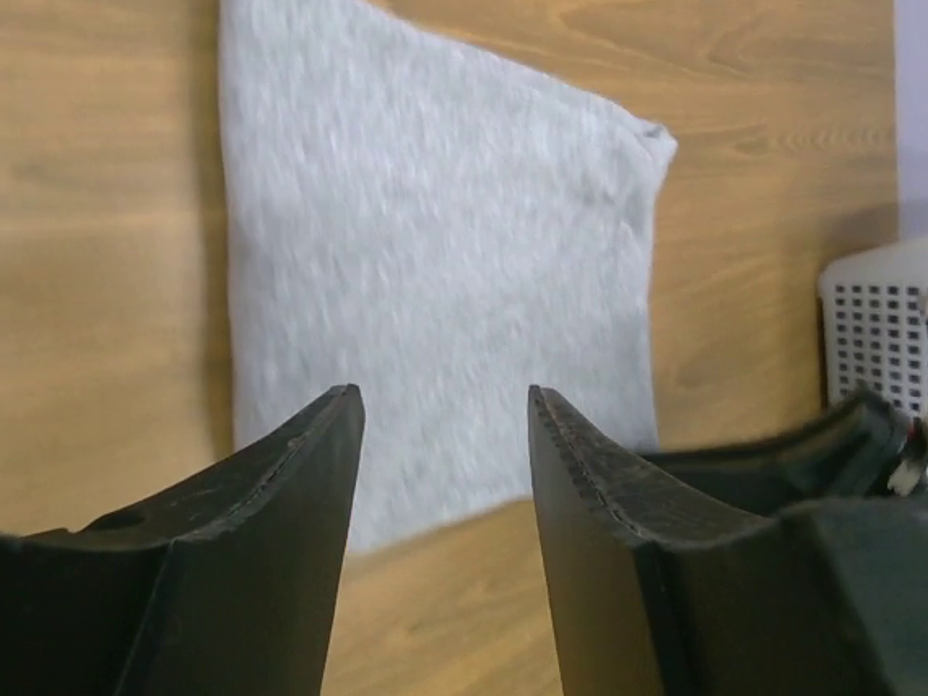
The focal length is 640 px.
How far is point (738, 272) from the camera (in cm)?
43.9
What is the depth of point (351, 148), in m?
0.244
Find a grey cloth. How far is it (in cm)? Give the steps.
Position in the image: (441, 205)
Opposite edges: (448, 41), (448, 522)
Size in pixels = 522 − 41 = 481 px
True size ≈ 20.3 cm
Depth = focal length × true size / size in pixels = 640 × 20.3 / 481 = 27.0 cm
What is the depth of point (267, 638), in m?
0.080
